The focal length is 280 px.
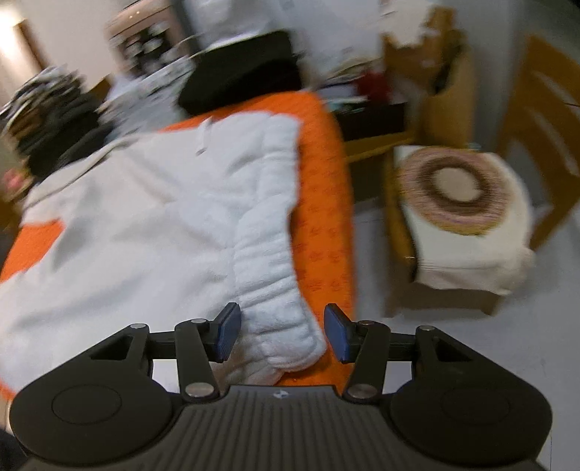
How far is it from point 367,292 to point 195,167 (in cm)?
88.7

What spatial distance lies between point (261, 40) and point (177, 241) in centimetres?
53.3

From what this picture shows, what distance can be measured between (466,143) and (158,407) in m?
0.987

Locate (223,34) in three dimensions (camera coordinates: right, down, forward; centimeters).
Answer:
(-19.7, -62.0, 67.0)

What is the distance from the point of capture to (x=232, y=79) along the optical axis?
16.98 inches

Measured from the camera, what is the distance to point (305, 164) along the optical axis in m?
0.329

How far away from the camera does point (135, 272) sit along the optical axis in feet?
0.839

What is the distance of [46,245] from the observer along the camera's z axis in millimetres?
382

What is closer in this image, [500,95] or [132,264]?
[132,264]

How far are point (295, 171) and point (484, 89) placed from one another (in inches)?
39.43

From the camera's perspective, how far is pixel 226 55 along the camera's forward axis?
517 millimetres

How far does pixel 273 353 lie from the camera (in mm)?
161

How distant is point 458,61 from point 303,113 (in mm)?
600

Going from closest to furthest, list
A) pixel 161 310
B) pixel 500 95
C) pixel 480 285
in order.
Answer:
pixel 161 310, pixel 480 285, pixel 500 95

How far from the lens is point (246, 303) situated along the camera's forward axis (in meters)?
0.168

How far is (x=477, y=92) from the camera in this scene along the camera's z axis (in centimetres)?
79.6

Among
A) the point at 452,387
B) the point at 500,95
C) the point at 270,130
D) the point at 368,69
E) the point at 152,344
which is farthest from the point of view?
the point at 368,69

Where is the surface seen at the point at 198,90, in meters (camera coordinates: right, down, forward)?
(-0.172, -0.278, 0.460)

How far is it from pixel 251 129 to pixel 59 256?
0.327m

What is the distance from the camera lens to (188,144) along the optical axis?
1.346ft

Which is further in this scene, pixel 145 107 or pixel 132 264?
pixel 145 107

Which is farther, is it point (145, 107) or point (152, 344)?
point (145, 107)

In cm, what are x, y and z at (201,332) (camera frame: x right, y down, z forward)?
(-3.1, 3.4, 9.1)
